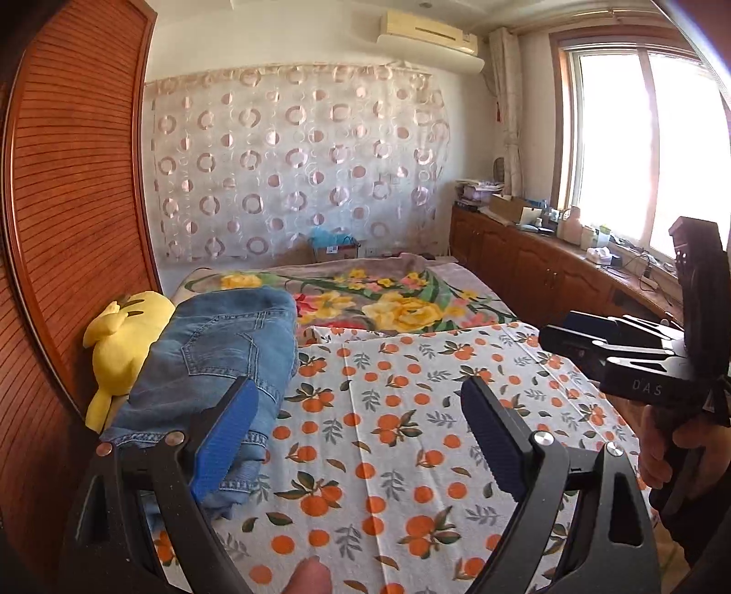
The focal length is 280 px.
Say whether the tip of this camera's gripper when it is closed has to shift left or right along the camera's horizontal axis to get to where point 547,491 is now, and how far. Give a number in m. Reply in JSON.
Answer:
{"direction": "right", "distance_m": 0.047}

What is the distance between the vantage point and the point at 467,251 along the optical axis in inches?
78.79

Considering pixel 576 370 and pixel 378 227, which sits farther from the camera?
pixel 378 227

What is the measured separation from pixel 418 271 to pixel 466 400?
4.283ft

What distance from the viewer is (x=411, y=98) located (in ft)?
5.23

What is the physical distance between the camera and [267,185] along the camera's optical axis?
67.04 inches

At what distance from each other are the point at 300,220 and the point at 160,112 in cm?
137.6

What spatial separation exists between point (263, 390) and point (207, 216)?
6.134 feet

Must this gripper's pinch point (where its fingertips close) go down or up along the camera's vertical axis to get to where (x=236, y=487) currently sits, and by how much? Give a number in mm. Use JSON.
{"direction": "down", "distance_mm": 115}

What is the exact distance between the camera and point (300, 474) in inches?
9.53

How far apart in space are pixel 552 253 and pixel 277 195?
5.702ft

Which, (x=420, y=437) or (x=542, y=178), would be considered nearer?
(x=420, y=437)

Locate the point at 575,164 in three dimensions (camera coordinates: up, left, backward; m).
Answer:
(0.952, -1.453, -1.283)

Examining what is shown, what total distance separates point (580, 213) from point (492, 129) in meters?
1.13

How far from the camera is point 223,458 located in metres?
0.07

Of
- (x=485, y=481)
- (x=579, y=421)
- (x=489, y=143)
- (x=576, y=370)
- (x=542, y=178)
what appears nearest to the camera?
(x=485, y=481)

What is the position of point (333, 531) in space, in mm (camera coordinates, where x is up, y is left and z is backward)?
(-198, 22, -189)

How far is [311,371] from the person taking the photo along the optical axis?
381 millimetres

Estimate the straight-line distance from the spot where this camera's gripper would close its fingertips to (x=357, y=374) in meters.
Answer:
0.26

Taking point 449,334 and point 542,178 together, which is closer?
point 449,334

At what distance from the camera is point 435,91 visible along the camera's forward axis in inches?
62.65

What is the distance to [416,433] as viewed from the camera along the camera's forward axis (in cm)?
29.4

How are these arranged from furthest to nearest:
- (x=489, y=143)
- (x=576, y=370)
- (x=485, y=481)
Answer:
(x=489, y=143)
(x=576, y=370)
(x=485, y=481)

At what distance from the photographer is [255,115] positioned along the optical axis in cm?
144.1

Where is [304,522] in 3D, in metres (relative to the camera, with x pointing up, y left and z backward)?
(-0.194, 0.049, -0.195)

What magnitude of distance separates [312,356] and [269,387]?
0.15m

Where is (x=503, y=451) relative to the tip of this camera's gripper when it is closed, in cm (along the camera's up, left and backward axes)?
(-1.0, -4.5, 5.9)
